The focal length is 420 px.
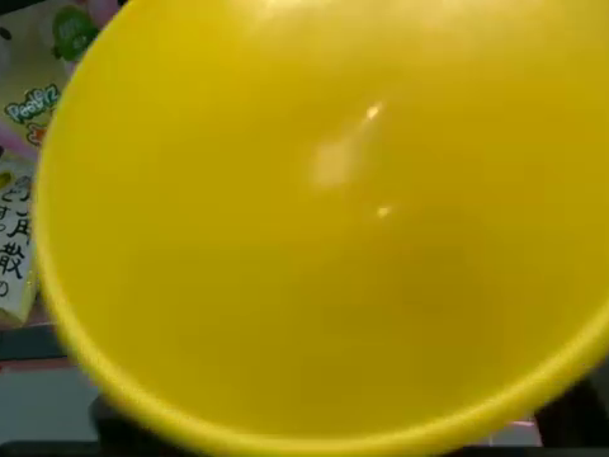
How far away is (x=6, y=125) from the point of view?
0.325 m

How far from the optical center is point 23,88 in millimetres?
304

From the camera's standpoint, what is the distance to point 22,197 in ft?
1.579

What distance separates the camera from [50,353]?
97.8cm

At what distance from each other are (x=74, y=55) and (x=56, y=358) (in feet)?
2.958

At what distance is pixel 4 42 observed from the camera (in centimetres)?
29.1

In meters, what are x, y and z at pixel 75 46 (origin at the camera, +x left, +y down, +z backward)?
(0.147, -0.117, -0.279)

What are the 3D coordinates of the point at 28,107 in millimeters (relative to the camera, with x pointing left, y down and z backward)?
(195, -86, -311)

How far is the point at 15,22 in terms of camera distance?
0.282 m

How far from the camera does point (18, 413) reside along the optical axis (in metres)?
1.065

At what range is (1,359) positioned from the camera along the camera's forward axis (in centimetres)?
102.6

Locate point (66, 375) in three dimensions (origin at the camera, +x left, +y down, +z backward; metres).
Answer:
(0.564, 0.350, -1.036)

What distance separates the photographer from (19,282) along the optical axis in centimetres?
44.9
